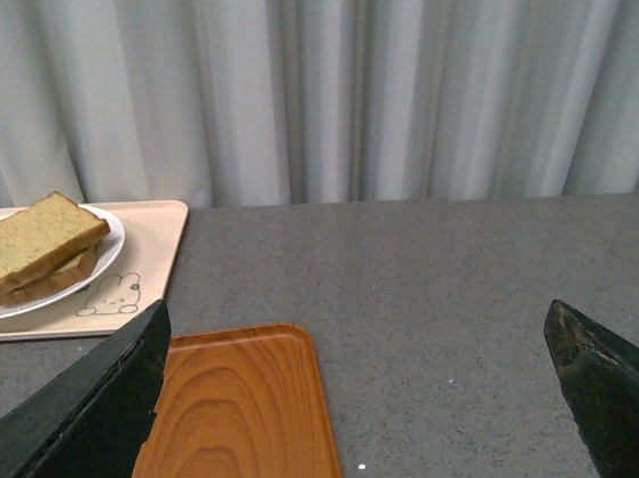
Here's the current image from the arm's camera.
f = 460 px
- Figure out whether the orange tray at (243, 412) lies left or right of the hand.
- left
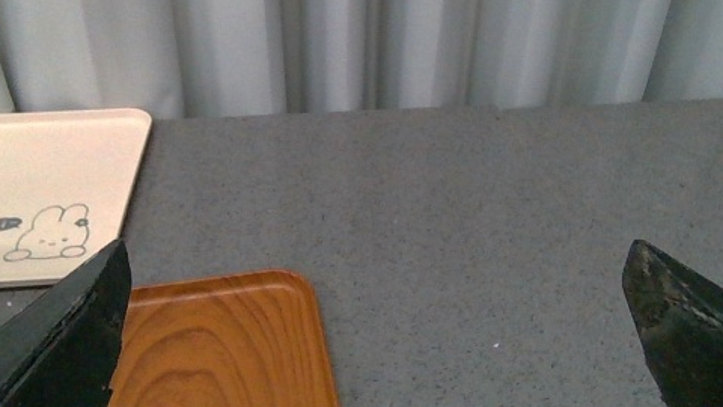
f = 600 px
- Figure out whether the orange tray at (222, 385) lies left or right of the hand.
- left
